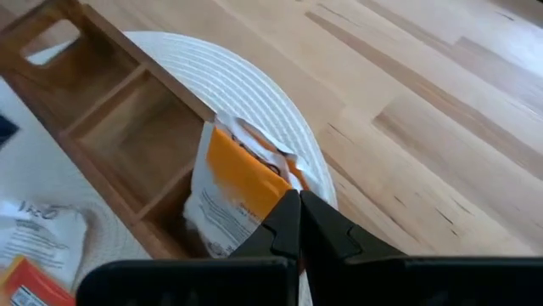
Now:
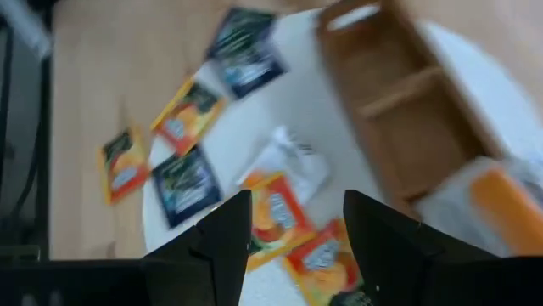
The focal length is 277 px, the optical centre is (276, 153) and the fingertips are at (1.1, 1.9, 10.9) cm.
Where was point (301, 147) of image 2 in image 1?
[44, 211]
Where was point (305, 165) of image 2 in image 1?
[53, 231]
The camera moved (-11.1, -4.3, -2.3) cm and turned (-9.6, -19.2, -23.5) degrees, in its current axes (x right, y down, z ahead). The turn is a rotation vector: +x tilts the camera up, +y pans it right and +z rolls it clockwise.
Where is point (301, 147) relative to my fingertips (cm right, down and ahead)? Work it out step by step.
Same point in image 1: (44, 211)
Lens distortion: small
Corrected for the turn = (44, 211) rotated by (9.6, 19.2, 23.5) degrees = (174, 96)
Parallax in x = 174 - 301 = -127 px
Pixels from centre = 174 - 276 = -102 px
Depth = (focal length * move right - pixels from centre * move ahead) / parallax = (277 * (-11.1) - (-102) * (-2.3)) / (-127) = (-3074.7 - 234.6) / (-127) = -3309.3 / (-127) = 26.1 cm
Right of the camera = (x - centre x) * depth / focal length = (301 - 276) * 26.1 / 277 = 2.4 cm
Down from the camera = (y - centre y) * depth / focal length = (147 - 153) * 26.1 / 277 = -0.6 cm
Offset = (right, down, depth) - fingertips = (2.4, -0.6, 26.1) - (1.1, 1.9, 10.9) = (1.3, -2.5, 15.2) cm
Between the fingers? no
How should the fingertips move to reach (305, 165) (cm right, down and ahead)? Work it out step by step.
Same point in image 1: (53, 231)
Lens distortion: small
Corrected for the turn = (53, 231) rotated by (9.6, 19.2, 23.5) degrees = (175, 114)
Parallax in x = 175 - 305 = -130 px
Pixels from centre = 175 - 276 = -101 px
Depth = (focal length * move right - pixels from centre * move ahead) / parallax = (277 * (-11.1) - (-101) * (-2.3)) / (-130) = (-3074.7 - 232.3) / (-130) = -3307 / (-130) = 25.4 cm
Right of the camera = (x - centre x) * depth / focal length = (305 - 276) * 25.4 / 277 = 2.7 cm
Down from the camera = (y - centre y) * depth / focal length = (165 - 153) * 25.4 / 277 = 1.1 cm
Offset = (right, down, depth) - fingertips = (2.7, 1.1, 25.4) - (1.1, 1.9, 10.9) = (1.6, -0.8, 14.5) cm
Between the fingers? no
